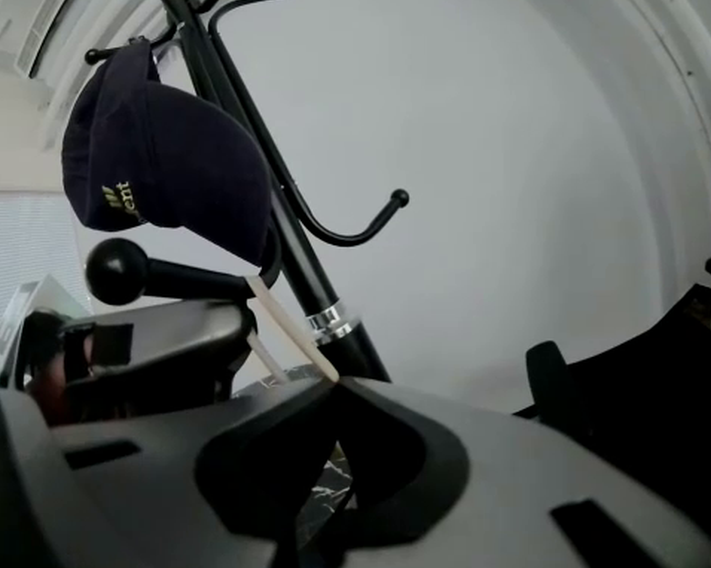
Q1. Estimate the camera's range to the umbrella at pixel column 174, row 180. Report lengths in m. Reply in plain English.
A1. Measured from the camera, the umbrella at pixel column 174, row 180 is 0.099 meters away.

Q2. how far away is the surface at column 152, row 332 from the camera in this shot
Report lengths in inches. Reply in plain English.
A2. The estimated depth of the surface at column 152, row 332 from the camera is 2.9 inches.

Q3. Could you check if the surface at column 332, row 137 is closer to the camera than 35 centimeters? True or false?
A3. False.

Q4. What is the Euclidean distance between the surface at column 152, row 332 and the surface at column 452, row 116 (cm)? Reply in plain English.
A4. The direct distance between the surface at column 152, row 332 and the surface at column 452, row 116 works out to 89.7 centimeters.

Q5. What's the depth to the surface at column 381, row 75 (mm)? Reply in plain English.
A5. From the viewpoint of this photo, the surface at column 381, row 75 is 592 millimeters away.

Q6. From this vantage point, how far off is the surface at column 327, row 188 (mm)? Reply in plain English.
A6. The surface at column 327, row 188 appears at a camera distance of 660 millimeters.

